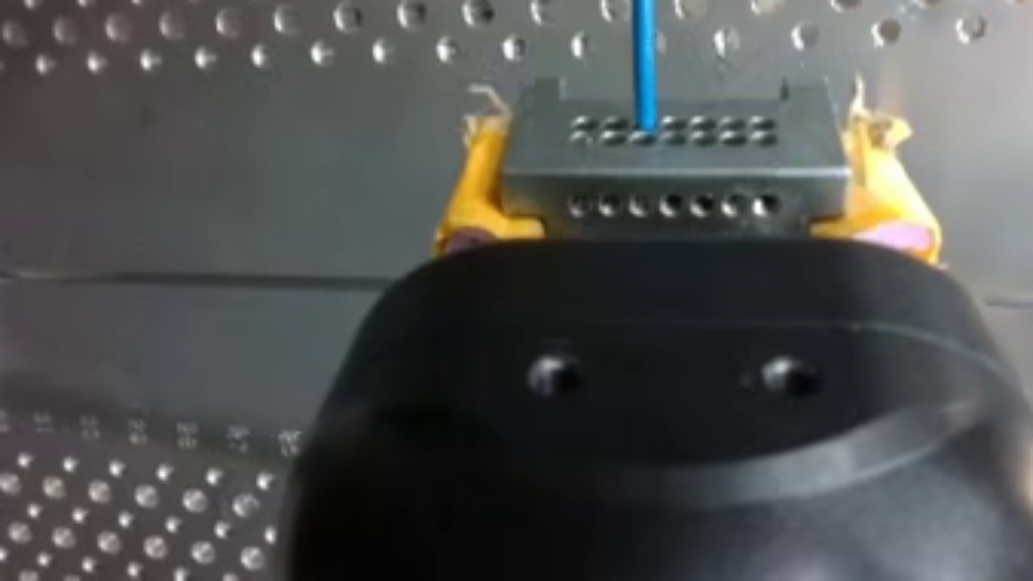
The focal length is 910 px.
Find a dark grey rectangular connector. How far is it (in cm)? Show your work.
Pixel: (738, 172)
Edges: (505, 160), (845, 160)
Apparent span = 845 - 505 = 340 px
Actual span: about 4.6 cm
Distance from the camera = focal length * actual span / apparent span = 910 * 4.6 / 340 = 12.3 cm
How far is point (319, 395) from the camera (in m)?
0.30
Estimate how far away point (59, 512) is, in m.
0.34
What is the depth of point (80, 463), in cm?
32.7
